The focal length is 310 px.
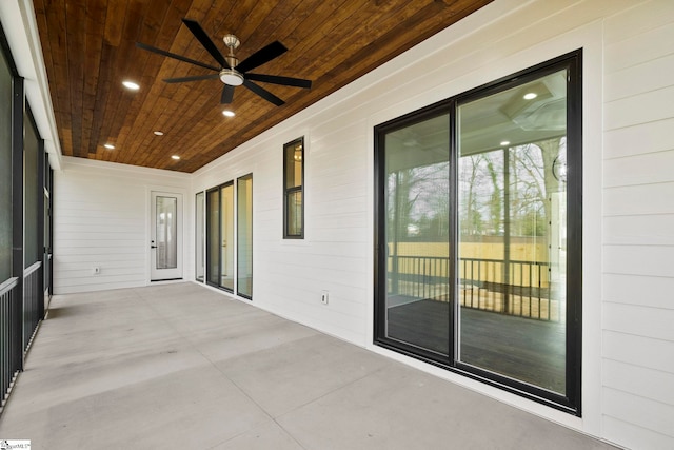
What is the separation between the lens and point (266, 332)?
382cm

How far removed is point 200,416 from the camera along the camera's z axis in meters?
2.04

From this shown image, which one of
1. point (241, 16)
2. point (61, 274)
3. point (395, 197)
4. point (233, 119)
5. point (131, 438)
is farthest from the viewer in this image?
point (61, 274)

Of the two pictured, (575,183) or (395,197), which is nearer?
(575,183)

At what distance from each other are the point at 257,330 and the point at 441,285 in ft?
7.72

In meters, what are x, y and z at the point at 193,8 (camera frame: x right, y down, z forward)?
(-1.04, -1.57, 2.26)

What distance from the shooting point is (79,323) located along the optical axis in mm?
4211

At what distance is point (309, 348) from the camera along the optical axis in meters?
3.29

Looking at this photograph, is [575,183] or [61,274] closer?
[575,183]

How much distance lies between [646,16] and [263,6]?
2.33 meters

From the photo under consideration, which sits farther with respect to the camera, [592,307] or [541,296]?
[541,296]

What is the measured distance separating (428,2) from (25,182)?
14.0 feet

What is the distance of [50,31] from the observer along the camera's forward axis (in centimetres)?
249

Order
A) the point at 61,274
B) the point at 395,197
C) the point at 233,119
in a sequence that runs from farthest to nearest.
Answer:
the point at 61,274, the point at 233,119, the point at 395,197

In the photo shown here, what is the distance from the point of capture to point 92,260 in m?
6.62

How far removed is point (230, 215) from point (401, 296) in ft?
13.7

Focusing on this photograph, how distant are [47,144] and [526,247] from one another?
22.6 ft

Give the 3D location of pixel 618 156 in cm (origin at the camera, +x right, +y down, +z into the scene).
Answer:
(160, -39, 177)

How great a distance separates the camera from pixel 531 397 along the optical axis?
83.1 inches

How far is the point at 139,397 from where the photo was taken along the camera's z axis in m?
2.28

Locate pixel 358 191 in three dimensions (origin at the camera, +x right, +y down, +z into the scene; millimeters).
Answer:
(235, -367, 3393)

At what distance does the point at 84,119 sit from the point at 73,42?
2.21 meters

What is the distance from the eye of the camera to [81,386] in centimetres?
246
